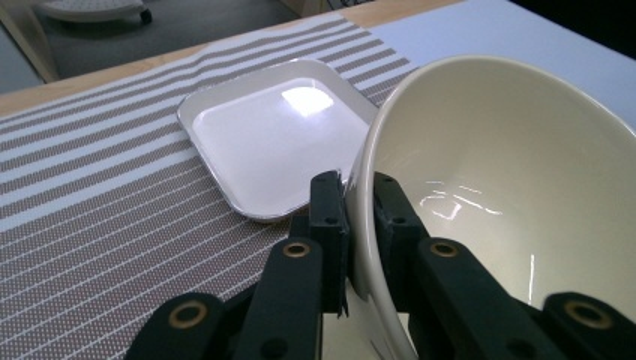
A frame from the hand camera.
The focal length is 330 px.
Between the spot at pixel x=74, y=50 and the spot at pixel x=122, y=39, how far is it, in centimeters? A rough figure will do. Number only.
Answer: 19
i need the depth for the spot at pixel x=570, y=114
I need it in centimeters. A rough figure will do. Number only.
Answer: 10
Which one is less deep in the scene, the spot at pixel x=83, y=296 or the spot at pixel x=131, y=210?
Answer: spot at pixel x=83, y=296
